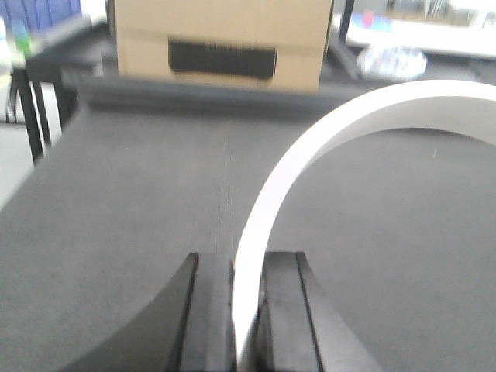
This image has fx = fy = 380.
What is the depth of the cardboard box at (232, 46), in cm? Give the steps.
Physical span ≈ 46.4 cm
Edge pixels: (118, 46), (325, 46)
Apparent span = 325 − 118 = 207 px
Depth = focal length × physical span ÷ apparent span = 380 × 46.4 ÷ 207 = 85.2 cm
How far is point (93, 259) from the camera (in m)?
0.51
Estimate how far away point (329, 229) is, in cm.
60.4
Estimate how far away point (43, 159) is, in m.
0.71
